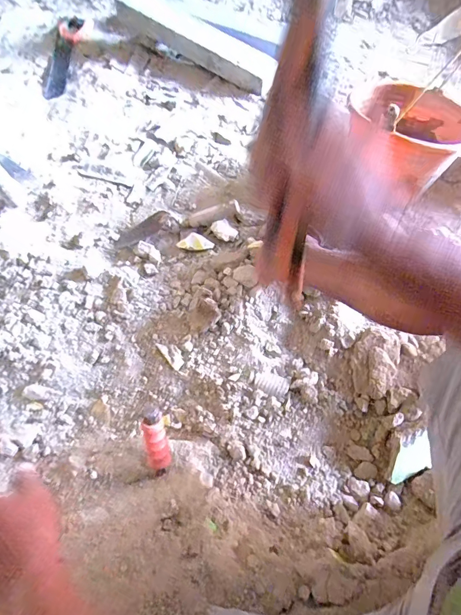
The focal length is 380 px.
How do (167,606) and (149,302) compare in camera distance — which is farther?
(149,302)

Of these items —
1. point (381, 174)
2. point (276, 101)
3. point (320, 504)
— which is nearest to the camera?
point (276, 101)

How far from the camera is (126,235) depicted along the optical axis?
0.95 meters

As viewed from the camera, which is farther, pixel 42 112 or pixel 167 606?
pixel 42 112

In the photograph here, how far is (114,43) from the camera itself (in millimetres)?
1414

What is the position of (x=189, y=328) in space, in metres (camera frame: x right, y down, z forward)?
(-0.083, 0.042, 0.778)

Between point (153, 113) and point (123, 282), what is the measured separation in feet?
2.17

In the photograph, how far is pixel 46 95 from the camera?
4.121 ft

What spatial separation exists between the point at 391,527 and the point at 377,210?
736 millimetres

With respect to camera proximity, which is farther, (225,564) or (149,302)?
(149,302)

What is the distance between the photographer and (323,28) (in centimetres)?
146.8

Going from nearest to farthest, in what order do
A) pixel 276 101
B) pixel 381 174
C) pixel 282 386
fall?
1. pixel 276 101
2. pixel 282 386
3. pixel 381 174

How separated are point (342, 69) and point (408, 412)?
127.6cm

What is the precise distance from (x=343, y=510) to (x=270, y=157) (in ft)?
1.94

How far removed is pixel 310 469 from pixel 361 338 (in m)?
0.27

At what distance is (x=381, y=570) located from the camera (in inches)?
18.53

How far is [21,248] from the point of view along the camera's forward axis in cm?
91.1

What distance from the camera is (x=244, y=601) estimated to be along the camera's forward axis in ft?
1.50

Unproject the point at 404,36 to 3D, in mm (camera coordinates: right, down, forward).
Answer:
(692, -1074, 1477)

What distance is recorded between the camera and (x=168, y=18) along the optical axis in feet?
4.22

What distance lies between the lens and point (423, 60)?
4.666ft

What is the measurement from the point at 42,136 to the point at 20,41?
59.4 centimetres

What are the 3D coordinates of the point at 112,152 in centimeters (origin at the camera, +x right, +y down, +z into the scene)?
(-33.8, -44.7, 111.0)
